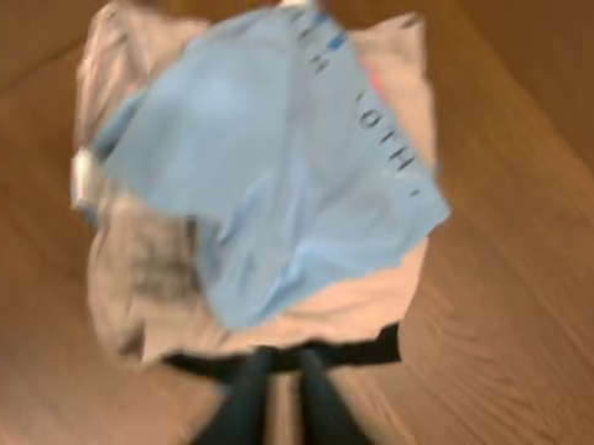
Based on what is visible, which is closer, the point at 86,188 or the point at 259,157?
the point at 259,157

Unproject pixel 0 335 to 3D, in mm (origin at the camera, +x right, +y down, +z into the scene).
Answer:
(-273, 104, 360)

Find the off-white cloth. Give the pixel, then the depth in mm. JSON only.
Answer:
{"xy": [125, 272], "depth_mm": 290}

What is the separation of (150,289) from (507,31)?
0.488 meters

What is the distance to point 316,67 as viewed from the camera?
25.6cm

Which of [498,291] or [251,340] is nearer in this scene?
[251,340]

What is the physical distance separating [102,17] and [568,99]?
491 mm

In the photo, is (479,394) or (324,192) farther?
(479,394)

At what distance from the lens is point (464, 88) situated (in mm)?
487

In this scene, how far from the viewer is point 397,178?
263mm

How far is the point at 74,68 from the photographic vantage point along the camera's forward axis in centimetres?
40.4

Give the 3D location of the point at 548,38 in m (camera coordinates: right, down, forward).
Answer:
(0.277, -0.202, 0.445)

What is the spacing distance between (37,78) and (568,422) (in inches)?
26.83

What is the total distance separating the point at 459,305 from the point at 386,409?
0.453 feet

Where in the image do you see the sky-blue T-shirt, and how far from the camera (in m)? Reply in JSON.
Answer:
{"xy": [286, 186], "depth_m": 0.236}

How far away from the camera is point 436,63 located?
485mm

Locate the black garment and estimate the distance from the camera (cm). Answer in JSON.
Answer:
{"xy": [361, 354], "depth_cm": 39.8}

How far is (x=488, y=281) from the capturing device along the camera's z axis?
46.0 centimetres

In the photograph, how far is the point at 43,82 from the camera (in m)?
0.396

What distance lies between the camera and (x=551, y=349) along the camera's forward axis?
0.464 meters
